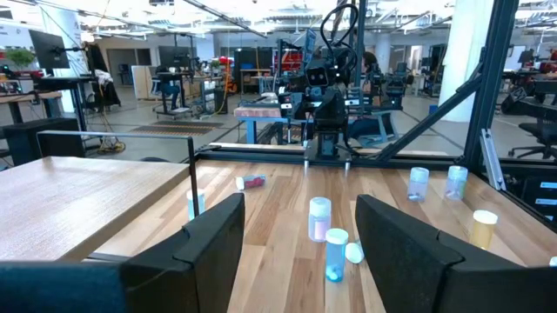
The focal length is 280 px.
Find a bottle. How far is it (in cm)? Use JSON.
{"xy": [319, 203], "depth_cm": 41.8}
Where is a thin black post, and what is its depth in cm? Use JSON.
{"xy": [501, 23], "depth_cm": 59.0}
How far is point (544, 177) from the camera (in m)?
0.671
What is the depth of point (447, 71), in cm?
390.9
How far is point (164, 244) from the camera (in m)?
0.065
